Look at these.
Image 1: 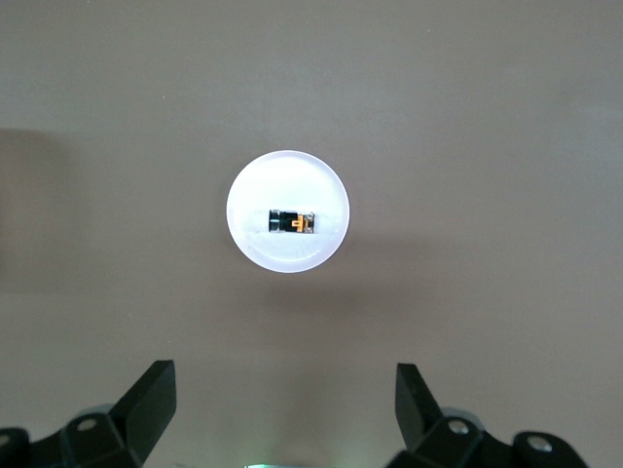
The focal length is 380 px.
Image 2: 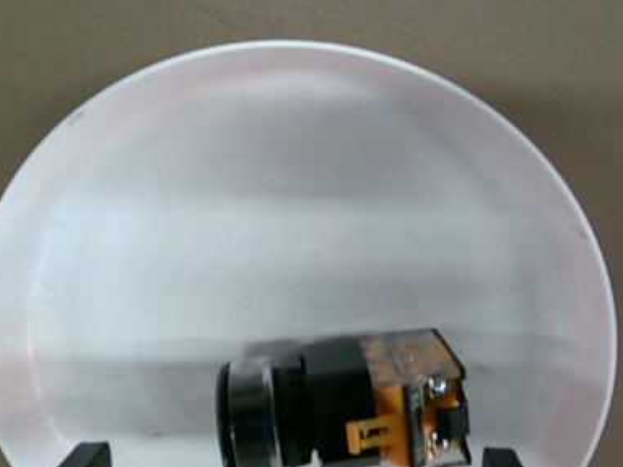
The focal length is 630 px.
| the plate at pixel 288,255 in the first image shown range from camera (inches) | 23.5 |
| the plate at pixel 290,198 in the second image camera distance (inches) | 7.3 |
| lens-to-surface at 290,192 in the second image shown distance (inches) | 7.2 |
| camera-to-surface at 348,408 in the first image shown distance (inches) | 25.4 |
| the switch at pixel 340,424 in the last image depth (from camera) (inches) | 6.5 |
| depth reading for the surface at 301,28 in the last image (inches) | 6.9 |
